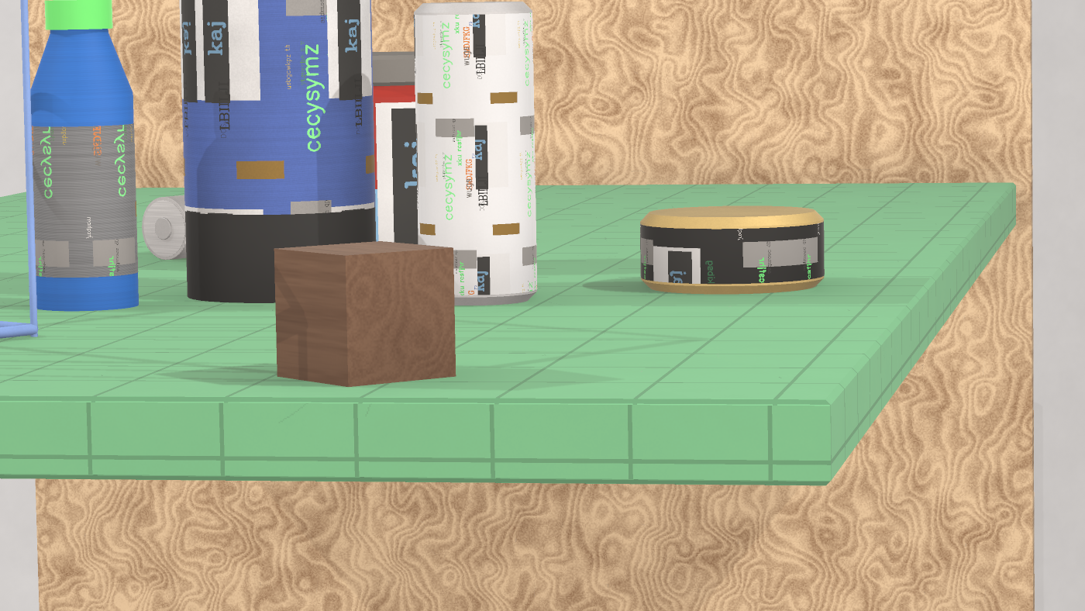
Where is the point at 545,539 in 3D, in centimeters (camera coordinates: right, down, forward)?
(0.2, 16.1, 253.4)

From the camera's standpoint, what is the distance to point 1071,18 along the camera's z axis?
15.952 ft

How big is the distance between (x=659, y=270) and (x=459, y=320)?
147 mm

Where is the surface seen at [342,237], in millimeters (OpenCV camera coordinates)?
(-91, -31, 1674)

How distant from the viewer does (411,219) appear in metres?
1.790

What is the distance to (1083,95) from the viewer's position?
4.878 meters

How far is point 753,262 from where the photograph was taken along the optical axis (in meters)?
1.665

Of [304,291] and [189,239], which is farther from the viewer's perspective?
[189,239]

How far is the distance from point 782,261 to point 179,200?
389 millimetres

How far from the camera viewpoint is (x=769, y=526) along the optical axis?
2.506 meters

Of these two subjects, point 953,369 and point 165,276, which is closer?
point 165,276

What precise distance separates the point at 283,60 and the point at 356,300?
0.349m

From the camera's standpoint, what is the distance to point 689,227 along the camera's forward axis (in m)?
1.668

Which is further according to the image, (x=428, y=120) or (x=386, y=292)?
(x=428, y=120)

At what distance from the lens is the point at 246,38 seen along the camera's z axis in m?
1.655

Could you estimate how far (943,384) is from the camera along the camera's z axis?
2475 millimetres

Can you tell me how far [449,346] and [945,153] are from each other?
1155 millimetres
